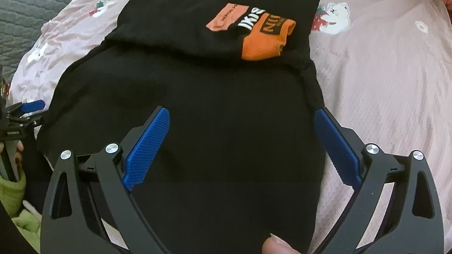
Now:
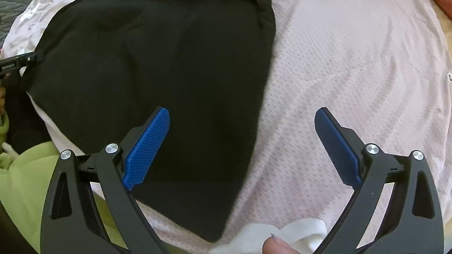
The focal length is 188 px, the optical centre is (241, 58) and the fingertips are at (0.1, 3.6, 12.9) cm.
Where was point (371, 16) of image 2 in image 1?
[407, 72]
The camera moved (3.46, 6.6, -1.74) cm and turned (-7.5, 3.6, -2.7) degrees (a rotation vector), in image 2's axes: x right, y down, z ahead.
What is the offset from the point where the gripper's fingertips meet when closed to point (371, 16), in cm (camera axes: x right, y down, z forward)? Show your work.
Match in image 1: (407, 72)
Lens distortion: too large to triangulate
Depth by eye ≈ 21.7 cm
Right of the camera ≈ 18.5 cm
Down from the camera ≈ -5.9 cm
From the fingertips = (right, down, depth) - fingertips = (18.5, -5.9, 21.7) - (0.1, 3.6, 12.9) = (18.4, -9.5, 8.8) cm
Between the fingers? no
